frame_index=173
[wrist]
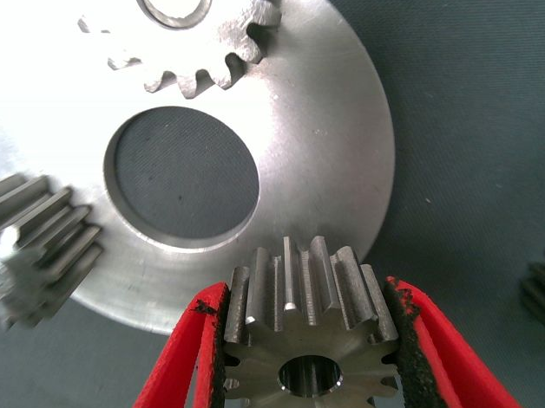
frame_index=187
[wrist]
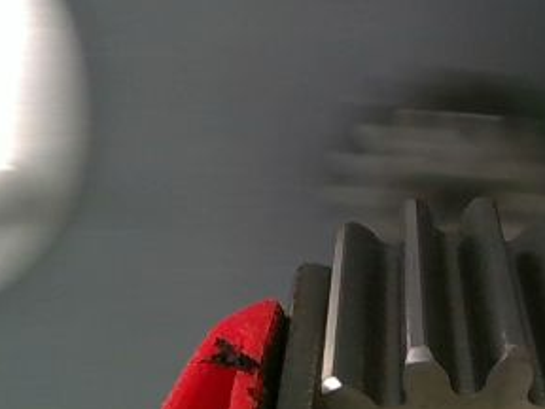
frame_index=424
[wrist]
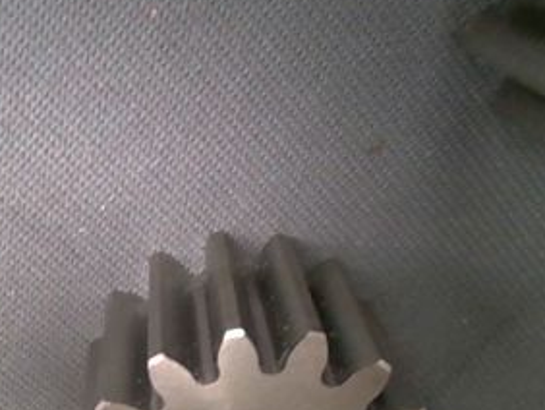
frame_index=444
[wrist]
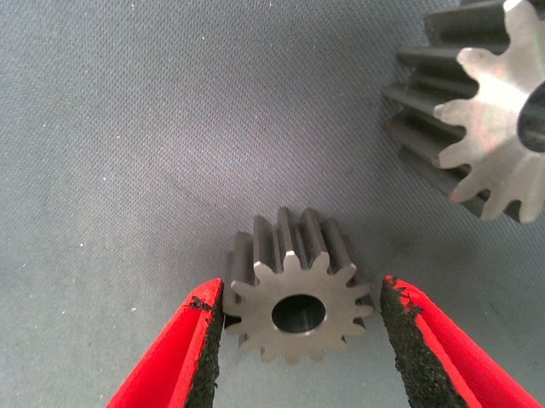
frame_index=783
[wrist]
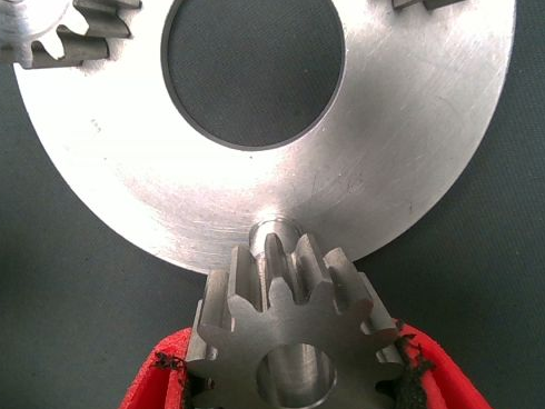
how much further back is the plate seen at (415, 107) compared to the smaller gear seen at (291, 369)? 4 cm.
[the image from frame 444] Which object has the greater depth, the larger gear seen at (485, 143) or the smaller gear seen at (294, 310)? The smaller gear.
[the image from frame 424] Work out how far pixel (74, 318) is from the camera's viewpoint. 10 cm.
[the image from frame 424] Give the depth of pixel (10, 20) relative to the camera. 8 cm.
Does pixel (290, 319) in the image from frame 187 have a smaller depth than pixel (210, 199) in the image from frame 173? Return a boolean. True
